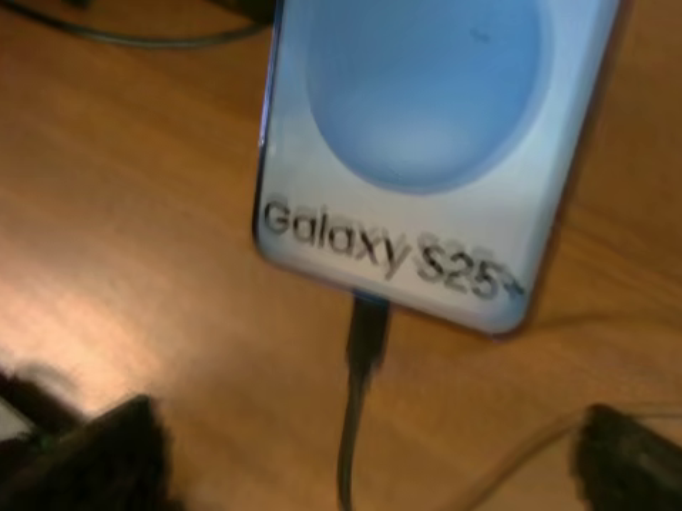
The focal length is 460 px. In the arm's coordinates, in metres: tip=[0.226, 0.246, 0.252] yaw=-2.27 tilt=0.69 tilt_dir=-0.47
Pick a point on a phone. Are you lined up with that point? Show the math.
Phone: at (427, 96)
Going straight down, the gripper lands at: (440, 383)
Gap right in the image ~ 0.012 m (measured parallel to the ground, though from here the point appears left of the landing spot)
Gap up in the image ~ 0.069 m
Image right, in the arm's axes = (cos(yaw), sin(yaw)) = (cos(-2.27), sin(-2.27)) = (-0.644, -0.765)
Image up, in the arm's axes = (-sin(yaw), cos(yaw)) = (0.765, -0.644)
Move = gap right * image right + gap up * image up = 0.012 * (-0.644, -0.765) + 0.069 * (0.765, -0.644) = (0.045, -0.054) m
Goal = tip + move = (0.226, 0.246) + (0.045, -0.054) = (0.271, 0.192) m
Length of the move = sqrt(0.045**2 + (-0.054)**2) = 0.070 m
Lined up (within 0.02 m)? 0.070 >= 0.02, so no
